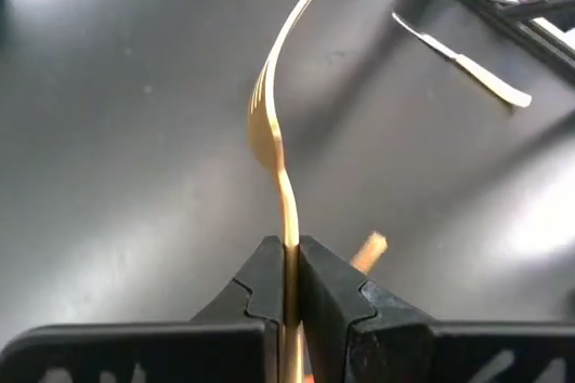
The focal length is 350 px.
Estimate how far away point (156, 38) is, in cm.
32.0
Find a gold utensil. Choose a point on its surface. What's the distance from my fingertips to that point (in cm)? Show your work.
Where the fingertips would meet: at (290, 253), depth ~ 11.0 cm
Gold utensil: at (504, 90), depth ~ 50.4 cm
Forward = object depth - fingertip depth = 50.4 - 11.0 = 39.4 cm
Right of the fingertips ~ 34.7 cm
Down from the fingertips ~ -16.6 cm
Distance = sqrt(forward**2 + right**2 + down**2) = sqrt(39.4**2 + 34.7**2 + (-16.6)**2) = 55.1 cm
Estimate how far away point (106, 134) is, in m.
0.255
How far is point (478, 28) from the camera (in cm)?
58.2
